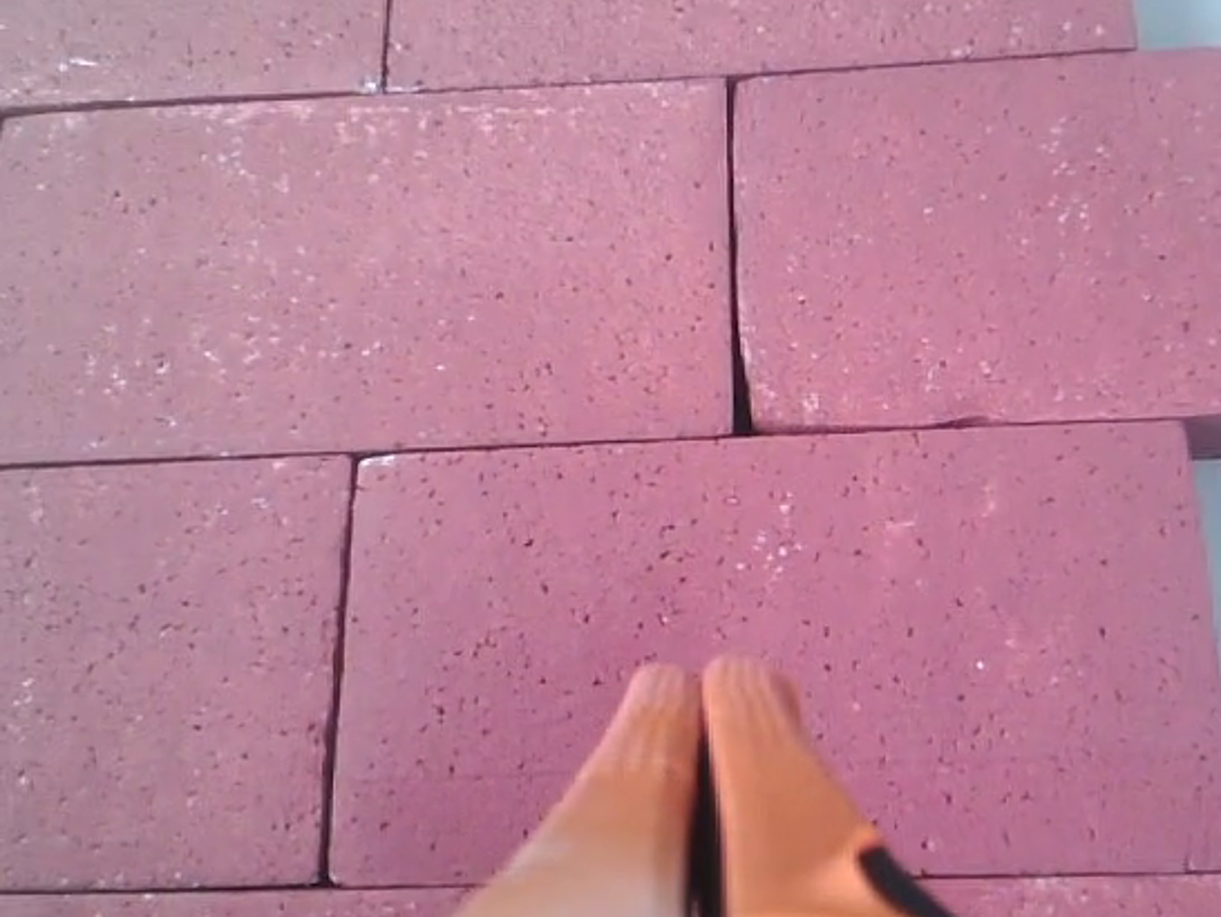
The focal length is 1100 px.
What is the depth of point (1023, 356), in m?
0.318
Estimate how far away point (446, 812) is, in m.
0.298
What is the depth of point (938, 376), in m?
0.319
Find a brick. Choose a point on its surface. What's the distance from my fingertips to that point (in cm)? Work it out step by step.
Where the fingertips would meet: at (707, 743), depth ≈ 12.0 cm
Brick: at (980, 600), depth ≈ 30.1 cm
Ahead = object depth - fingertip depth = 30.1 - 12.0 = 18.1 cm
Right of the fingertips ≈ 7.4 cm
Down from the fingertips ≈ 0.9 cm
Distance = √(ahead² + right² + down²) = √(18.1² + 7.4² + 0.9²) = 19.6 cm
